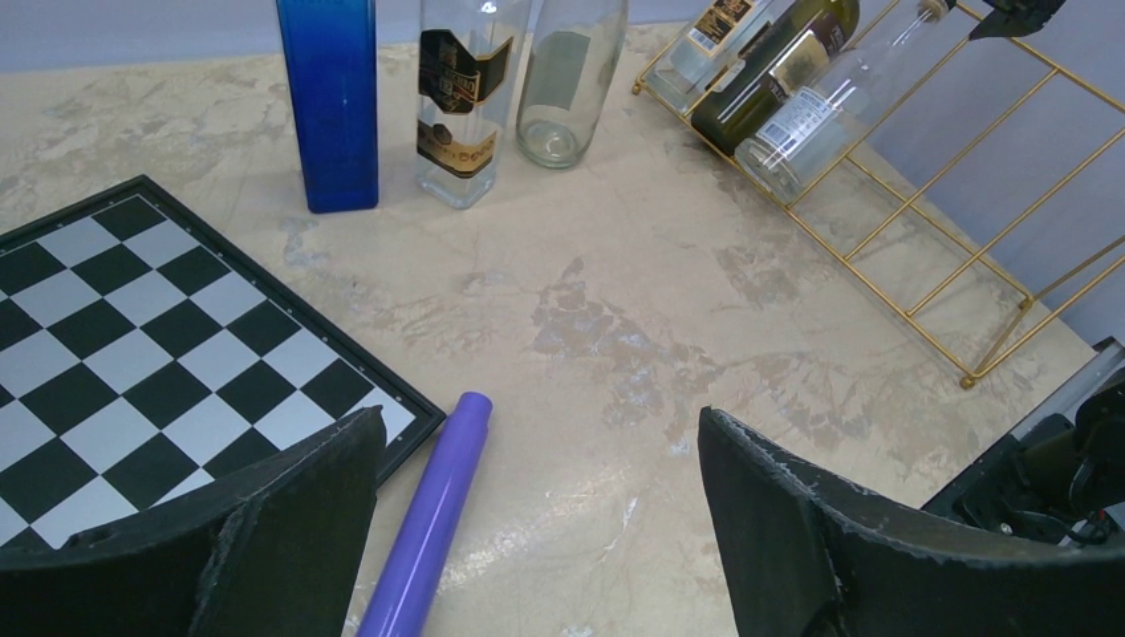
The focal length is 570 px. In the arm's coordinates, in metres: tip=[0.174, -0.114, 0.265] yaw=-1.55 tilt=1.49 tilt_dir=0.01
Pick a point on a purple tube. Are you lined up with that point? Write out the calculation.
Purple tube: pixel (396, 609)
Going straight down, the gripper lands at: (457, 607)
Offset right in the picture ~ -0.035 m
Offset up in the picture ~ -0.009 m
Picture right, in the arm's axes = (cos(yaw), sin(yaw)) = (cos(-1.55), sin(-1.55)) = (0.021, -1.000)
Picture up, in the arm's axes = (-sin(yaw), cos(yaw)) = (1.000, 0.021)
Move = offset right * picture right + offset up * picture up = -0.035 * (0.021, -1.000) + (-0.009) * (1.000, 0.021) = (-0.010, 0.035) m
Target = tip + move = (0.174, -0.114) + (-0.010, 0.035) = (0.164, -0.079) m
Distance to move = sqrt((-0.010)**2 + 0.035**2) = 0.036 m
Lined up (within 0.02 m)? 0.036 >= 0.02, so no
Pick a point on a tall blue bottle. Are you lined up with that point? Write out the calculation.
Tall blue bottle: pixel (345, 158)
Going straight down, the gripper lands at: (457, 607)
Offset right in the picture ~ -0.133 m
Offset up in the picture ~ 0.310 m
Picture right, in the arm's axes = (cos(yaw), sin(yaw)) = (cos(-1.55), sin(-1.55)) = (0.021, -1.000)
Picture up, in the arm's axes = (-sin(yaw), cos(yaw)) = (1.000, 0.021)
Move = offset right * picture right + offset up * picture up = -0.133 * (0.021, -1.000) + 0.310 * (1.000, 0.021) = (0.307, 0.140) m
Target = tip + move = (0.174, -0.114) + (0.307, 0.140) = (0.481, 0.026) m
Distance to move = sqrt(0.307**2 + 0.140**2) = 0.337 m
Lined up (within 0.02 m)? 0.337 >= 0.02, so no
